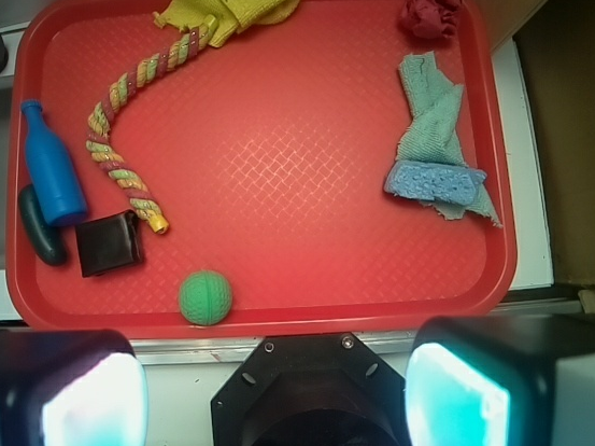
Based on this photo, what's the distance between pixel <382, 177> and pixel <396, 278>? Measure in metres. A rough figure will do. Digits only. 0.09
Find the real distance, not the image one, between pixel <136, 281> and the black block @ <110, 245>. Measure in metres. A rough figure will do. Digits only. 0.04
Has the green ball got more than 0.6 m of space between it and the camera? No.
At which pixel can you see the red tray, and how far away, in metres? <291, 154>, 0.32 m
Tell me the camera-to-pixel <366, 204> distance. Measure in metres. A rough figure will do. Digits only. 0.32
